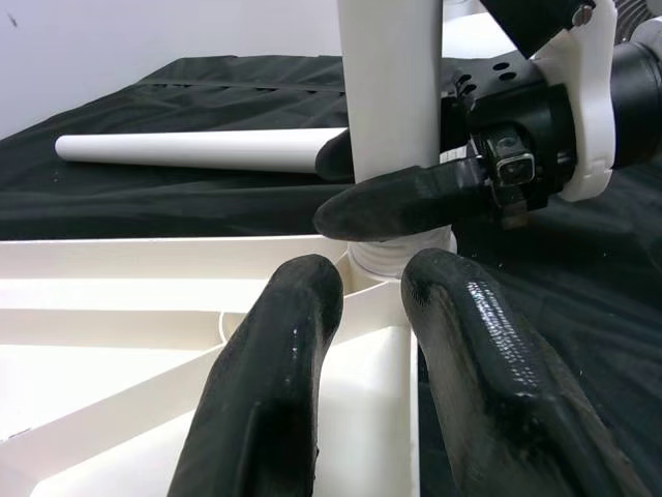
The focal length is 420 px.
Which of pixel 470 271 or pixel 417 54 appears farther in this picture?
pixel 417 54

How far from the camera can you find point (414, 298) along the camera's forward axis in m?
0.09

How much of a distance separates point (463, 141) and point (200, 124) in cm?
35.5

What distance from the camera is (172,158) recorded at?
0.38 m

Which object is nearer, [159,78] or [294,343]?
[294,343]

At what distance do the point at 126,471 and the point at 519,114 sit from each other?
214mm

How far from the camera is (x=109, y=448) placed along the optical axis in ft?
0.61

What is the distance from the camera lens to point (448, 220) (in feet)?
0.54

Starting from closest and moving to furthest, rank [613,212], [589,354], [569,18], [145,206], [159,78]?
[569,18]
[589,354]
[613,212]
[145,206]
[159,78]

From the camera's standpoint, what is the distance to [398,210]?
0.16m

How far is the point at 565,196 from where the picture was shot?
0.17 meters

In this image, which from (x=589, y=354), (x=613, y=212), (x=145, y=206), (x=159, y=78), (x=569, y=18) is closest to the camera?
(x=569, y=18)

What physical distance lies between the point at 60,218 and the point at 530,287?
35.4 cm

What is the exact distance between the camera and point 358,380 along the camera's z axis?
0.19 meters

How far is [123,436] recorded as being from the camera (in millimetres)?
185

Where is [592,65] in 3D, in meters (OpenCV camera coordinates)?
(0.086, -0.061, 0.139)

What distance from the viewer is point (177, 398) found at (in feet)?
0.61

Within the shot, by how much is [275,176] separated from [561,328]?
249 mm

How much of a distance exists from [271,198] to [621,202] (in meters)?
0.23

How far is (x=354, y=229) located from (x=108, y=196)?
0.28 metres

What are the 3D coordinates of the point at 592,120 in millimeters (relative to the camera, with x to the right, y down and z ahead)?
(91, -45, 147)

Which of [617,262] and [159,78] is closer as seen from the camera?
[617,262]

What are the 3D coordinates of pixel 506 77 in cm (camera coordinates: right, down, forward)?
(6.9, -6.9, 16.8)
